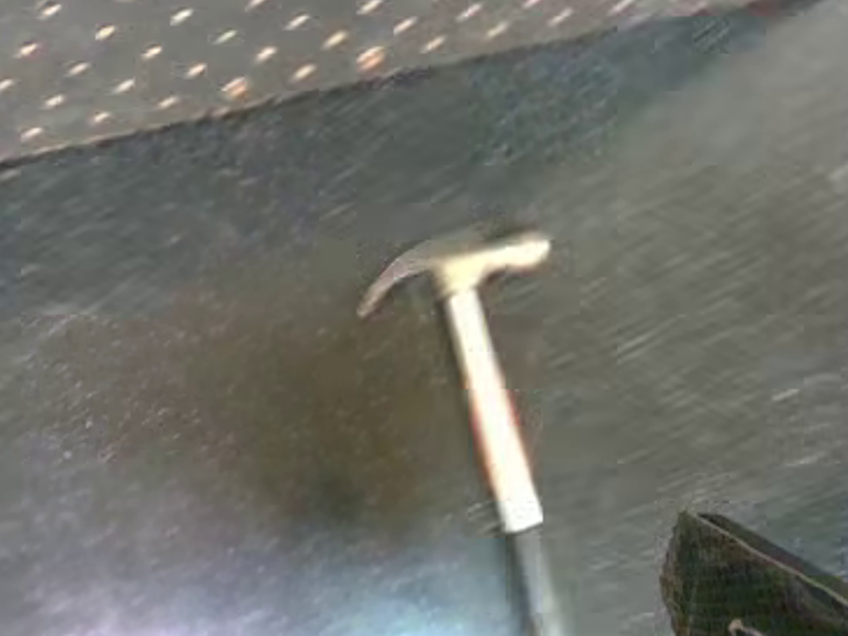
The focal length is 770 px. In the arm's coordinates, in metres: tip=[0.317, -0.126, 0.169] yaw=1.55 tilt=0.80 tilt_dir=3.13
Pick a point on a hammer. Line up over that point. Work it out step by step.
Hammer: pixel (462, 259)
Where the gripper would land: (320, 533)
Error right in the image ≈ 0.046 m
Error up in the image ≈ 0.092 m
Image right, in the arm's axes = (cos(yaw), sin(yaw)) = (cos(1.55), sin(1.55)) = (0.021, 1.000)
Image up, in the arm's axes = (-sin(yaw), cos(yaw)) = (-1.000, 0.021)
Move = error right * image right + error up * image up = 0.046 * (0.021, 1.000) + 0.092 * (-1.000, 0.021) = (-0.091, 0.048) m
New position = tip + move = (0.317, -0.126) + (-0.091, 0.048) = (0.226, -0.078) m
Length of the move = sqrt((-0.091)^2 + 0.048^2) = 0.103 m
Lined up before the move (within 0.02 m)? 0.103 >= 0.02, so no
